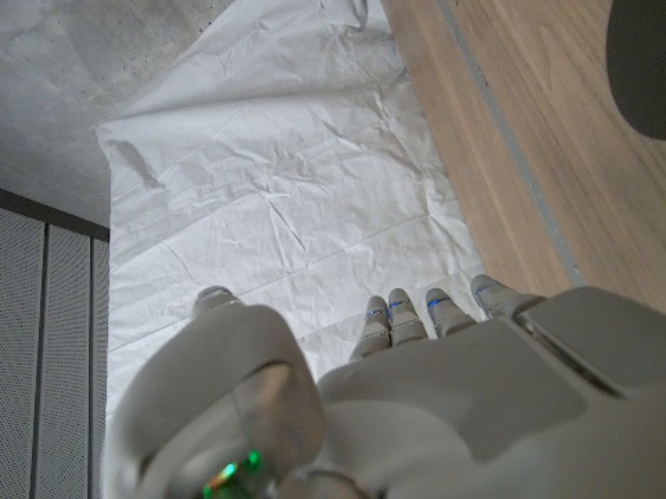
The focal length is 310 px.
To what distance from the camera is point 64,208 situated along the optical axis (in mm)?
1416

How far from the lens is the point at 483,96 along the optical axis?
33.0cm

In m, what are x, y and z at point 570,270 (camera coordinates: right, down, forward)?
(0.199, 0.017, 0.259)

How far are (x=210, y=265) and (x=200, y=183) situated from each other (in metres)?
0.209

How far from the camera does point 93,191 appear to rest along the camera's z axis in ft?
4.489

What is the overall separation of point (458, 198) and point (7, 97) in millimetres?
1321

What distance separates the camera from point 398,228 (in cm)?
58.1

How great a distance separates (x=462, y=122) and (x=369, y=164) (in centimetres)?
22.9

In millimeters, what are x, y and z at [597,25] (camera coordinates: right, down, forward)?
(138, -107, 168)

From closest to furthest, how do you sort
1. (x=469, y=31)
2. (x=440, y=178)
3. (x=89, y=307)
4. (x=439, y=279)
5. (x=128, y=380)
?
(x=469, y=31) → (x=439, y=279) → (x=440, y=178) → (x=128, y=380) → (x=89, y=307)

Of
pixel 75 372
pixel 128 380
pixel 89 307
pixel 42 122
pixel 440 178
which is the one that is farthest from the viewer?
pixel 89 307

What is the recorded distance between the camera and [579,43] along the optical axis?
0.600 ft

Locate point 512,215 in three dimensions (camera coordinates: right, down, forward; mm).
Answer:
(198, -34, 344)

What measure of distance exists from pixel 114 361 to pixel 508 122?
33.50 inches

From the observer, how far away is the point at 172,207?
78.4 cm

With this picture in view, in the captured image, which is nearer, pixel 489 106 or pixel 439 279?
pixel 489 106

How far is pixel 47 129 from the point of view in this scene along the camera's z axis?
106.4cm

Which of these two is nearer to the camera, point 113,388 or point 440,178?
point 440,178

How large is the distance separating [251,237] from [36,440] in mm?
1189

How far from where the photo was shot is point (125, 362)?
0.682 metres

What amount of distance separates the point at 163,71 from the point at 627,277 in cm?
114.8

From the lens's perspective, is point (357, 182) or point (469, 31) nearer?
point (469, 31)

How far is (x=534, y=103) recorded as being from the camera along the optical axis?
0.243m
